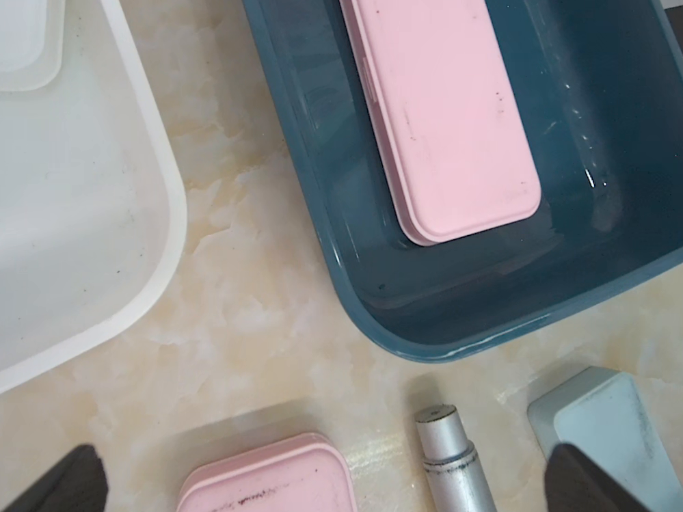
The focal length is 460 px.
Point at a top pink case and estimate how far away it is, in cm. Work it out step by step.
Location: (450, 132)
Opposite edges: (363, 88), (499, 49)
Size in the image = √((499 - 363)² + (88 - 49)²) = 141 px
Real size ≈ 9.0 cm
Distance from the camera = focal length × real size / size in the image = 460 × 9.0 / 141 = 29.4 cm
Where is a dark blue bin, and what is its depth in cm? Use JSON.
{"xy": [623, 147], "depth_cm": 31.5}
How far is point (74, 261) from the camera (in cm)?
25.2
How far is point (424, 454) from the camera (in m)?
0.260
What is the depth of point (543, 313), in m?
0.229
